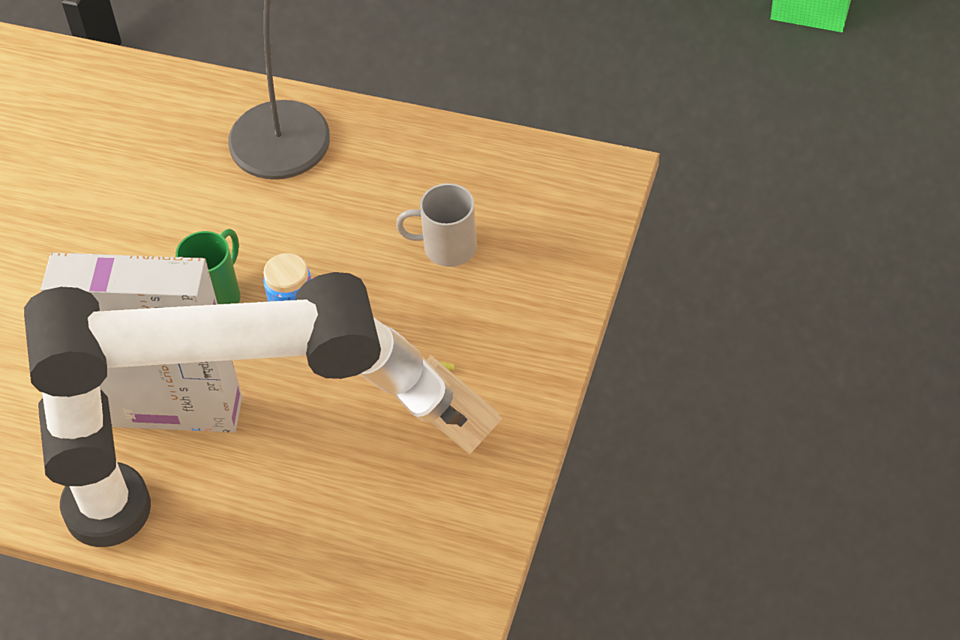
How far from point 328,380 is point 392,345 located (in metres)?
0.319

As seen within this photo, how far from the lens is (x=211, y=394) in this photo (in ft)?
7.701

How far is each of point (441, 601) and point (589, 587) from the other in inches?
38.48

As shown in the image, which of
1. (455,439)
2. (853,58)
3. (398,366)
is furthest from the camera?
(853,58)

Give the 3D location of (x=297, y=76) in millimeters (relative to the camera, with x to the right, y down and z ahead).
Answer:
(-405, -541, 3965)

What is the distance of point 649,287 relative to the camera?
3.585m

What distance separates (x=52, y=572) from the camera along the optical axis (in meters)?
3.261

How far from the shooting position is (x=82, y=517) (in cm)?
231.3

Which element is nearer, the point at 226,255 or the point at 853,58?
the point at 226,255

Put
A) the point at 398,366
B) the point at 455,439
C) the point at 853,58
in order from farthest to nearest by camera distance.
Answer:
1. the point at 853,58
2. the point at 455,439
3. the point at 398,366

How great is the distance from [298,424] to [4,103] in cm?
78.5

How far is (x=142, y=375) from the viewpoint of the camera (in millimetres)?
2323

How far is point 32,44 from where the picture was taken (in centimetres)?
287.0

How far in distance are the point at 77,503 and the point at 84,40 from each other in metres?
0.898

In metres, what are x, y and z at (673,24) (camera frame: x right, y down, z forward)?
(0.433, -0.663, 4.013)

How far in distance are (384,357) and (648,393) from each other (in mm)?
1355

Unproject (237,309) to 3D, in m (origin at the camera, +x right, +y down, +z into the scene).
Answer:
(-0.282, -0.013, 2.079)

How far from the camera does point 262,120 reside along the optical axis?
8.955 feet

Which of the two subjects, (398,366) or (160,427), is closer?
(398,366)

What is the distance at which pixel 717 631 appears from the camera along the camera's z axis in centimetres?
313.9

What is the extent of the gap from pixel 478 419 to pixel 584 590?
3.098 ft

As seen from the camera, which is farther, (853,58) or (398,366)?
(853,58)

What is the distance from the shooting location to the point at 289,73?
13.030 feet
